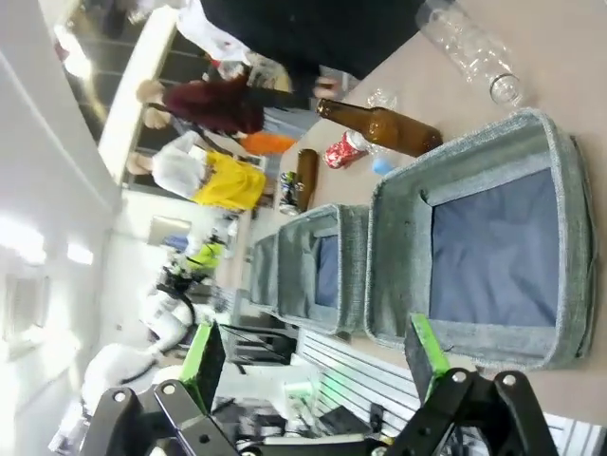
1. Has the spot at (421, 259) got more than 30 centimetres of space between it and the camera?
yes
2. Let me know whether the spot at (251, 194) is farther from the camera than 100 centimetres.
yes
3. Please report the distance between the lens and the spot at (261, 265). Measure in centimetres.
112.8 centimetres
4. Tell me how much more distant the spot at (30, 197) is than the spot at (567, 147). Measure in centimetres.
194.2 centimetres
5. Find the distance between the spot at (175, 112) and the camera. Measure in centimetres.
188.3 centimetres
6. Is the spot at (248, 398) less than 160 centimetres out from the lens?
yes
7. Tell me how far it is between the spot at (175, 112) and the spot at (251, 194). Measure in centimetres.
90.0 centimetres
